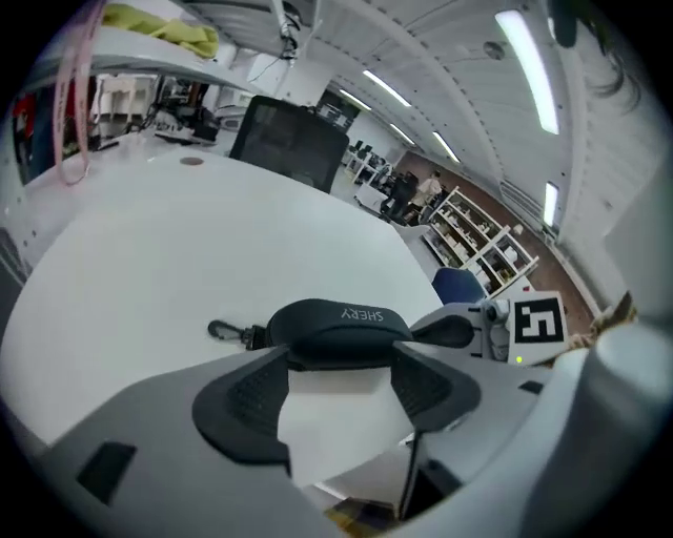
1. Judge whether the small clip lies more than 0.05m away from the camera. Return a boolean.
true
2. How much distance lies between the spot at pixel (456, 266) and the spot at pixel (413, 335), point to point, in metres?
4.613
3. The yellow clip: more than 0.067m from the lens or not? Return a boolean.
no yellow clip in this image
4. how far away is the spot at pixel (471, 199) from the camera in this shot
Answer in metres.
3.427
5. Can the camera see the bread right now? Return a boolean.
false
